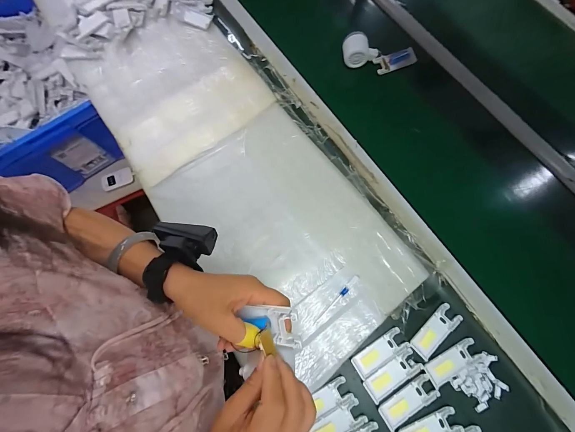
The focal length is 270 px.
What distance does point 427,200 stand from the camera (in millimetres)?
796

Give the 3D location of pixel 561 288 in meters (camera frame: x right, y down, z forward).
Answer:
(0.671, 0.178, 0.664)

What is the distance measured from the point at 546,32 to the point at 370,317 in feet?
5.59

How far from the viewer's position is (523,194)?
668mm

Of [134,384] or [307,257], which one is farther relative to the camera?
[307,257]

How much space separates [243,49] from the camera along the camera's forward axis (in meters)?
0.69

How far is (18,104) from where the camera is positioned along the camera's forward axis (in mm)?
769

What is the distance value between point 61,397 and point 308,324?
374 millimetres

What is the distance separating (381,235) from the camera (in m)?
0.54

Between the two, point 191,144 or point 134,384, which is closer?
point 134,384

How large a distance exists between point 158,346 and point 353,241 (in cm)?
38.5

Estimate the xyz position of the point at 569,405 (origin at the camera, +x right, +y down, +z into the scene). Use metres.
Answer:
(0.483, 0.324, 0.464)

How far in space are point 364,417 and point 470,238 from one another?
0.58 m

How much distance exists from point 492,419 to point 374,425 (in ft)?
0.65

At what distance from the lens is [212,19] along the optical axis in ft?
2.25

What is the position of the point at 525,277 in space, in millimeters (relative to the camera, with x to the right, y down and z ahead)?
(624, 160, 712)

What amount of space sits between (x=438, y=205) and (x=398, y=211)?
319mm

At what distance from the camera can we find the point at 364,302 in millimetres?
507

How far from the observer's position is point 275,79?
25.68 inches

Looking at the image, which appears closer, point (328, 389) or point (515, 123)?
point (328, 389)

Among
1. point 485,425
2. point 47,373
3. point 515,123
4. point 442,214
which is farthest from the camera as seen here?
point 442,214

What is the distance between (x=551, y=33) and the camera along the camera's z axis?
126.1cm

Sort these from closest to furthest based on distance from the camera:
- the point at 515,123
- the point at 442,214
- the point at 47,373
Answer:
the point at 47,373, the point at 515,123, the point at 442,214
